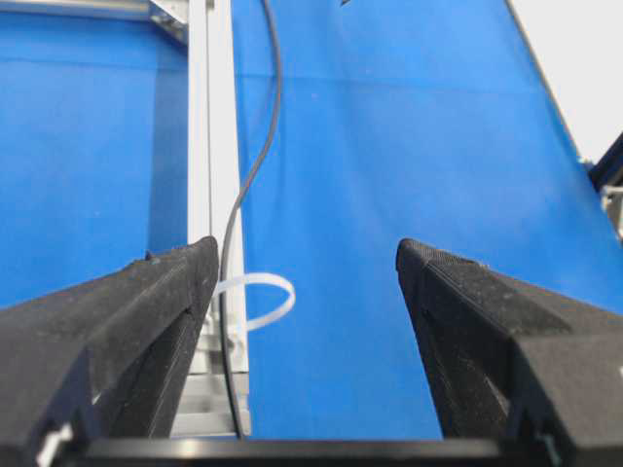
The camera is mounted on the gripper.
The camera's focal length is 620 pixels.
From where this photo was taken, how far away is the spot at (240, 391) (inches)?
~11.5 inches.
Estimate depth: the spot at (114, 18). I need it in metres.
~0.470 metres.
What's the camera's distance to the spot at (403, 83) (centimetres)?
~49.0 centimetres.
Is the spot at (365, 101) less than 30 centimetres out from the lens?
Nope.
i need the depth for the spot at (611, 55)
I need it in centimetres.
~57.4 centimetres.
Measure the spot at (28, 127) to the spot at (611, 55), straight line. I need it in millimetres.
~507 millimetres.
